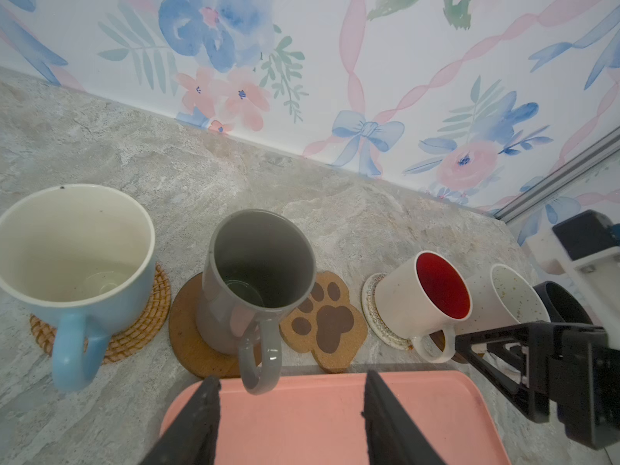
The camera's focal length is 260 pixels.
Looking at this photo, what's the depth of the grey mug seen at (256,282)?

Somewhere near 27.7 cm.

From the camera, how far is the spot at pixel (369,154)?

Depth: 55.7 cm.

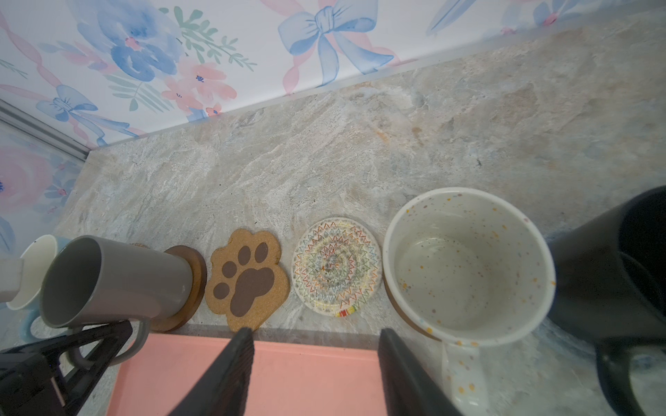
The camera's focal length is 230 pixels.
Looking at this photo, what's the depth of the spot at pixel (509,256)?

Somewhere near 16.1 cm.

From the camera, how far is the spot at pixel (197,75)?

Depth: 41.4 cm.

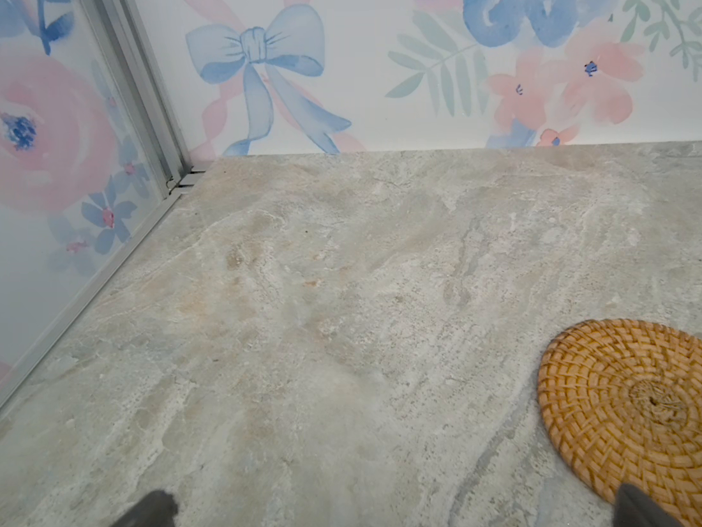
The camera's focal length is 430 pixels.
Looking at this photo, what's the depth of the spot at pixel (555,186)?

Somewhere near 35.6 cm.

From the camera, how far is the rattan coaster seen at (668,427)?

Depth: 18.3 cm.

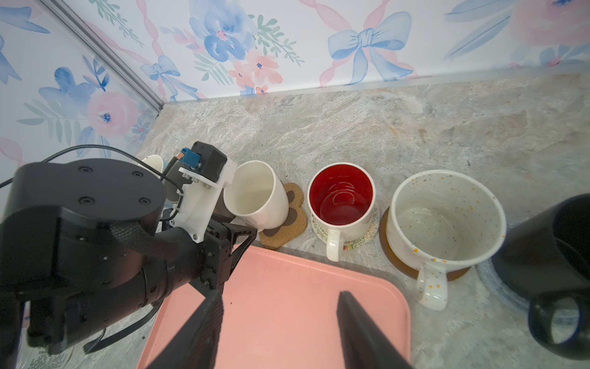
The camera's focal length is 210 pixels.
Looking at this photo, what's the depth of the speckled cup seen at (447,217)?

Somewhere near 26.4 cm.

From the camera, how far is the brown paw-print coaster seen at (289,224)?

Depth: 35.9 cm.

